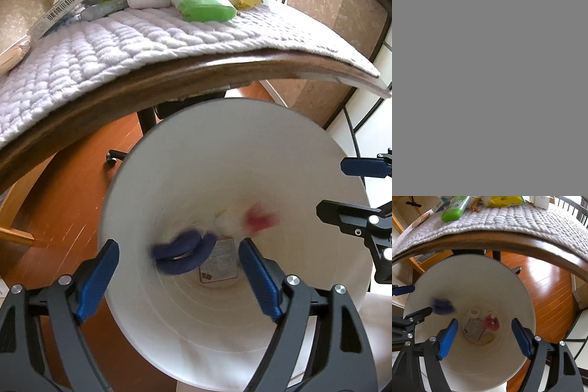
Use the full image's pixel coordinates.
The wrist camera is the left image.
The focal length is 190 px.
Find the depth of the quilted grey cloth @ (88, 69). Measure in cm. 5.4 cm from the camera.
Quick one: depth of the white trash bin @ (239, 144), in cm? It's roughly 18.1 cm from the lens.
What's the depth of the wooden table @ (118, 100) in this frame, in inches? Around 2.4 in.
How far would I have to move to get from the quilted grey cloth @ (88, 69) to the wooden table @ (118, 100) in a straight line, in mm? About 22 mm, straight-line.
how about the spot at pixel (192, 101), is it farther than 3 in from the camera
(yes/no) yes
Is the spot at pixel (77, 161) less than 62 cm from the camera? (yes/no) no
